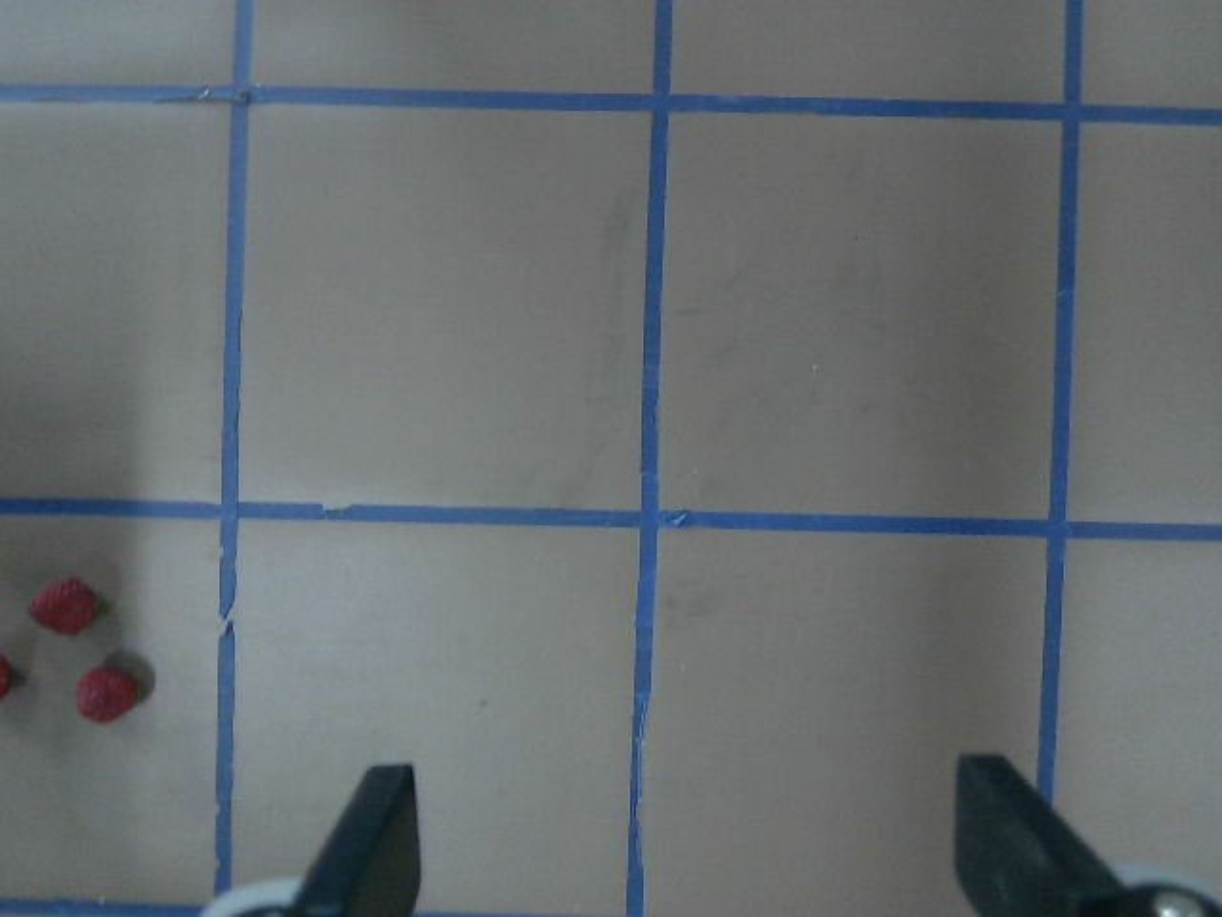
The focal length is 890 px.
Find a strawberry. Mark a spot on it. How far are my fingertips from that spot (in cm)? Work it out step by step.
Where the fingertips would meet: at (681, 781), depth: about 16.0 cm
Strawberry: at (65, 606), depth: about 48.9 cm
Forward = object depth - fingertip depth = 48.9 - 16.0 = 32.9 cm
Right of the fingertips: about -31.5 cm
Down from the fingertips: about 2.2 cm
Distance = sqrt(forward^2 + right^2 + down^2) = sqrt(32.9^2 + (-31.5)^2 + 2.2^2) = 45.6 cm
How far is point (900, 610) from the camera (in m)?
0.514
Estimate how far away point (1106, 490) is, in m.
0.511
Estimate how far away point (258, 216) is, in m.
0.513
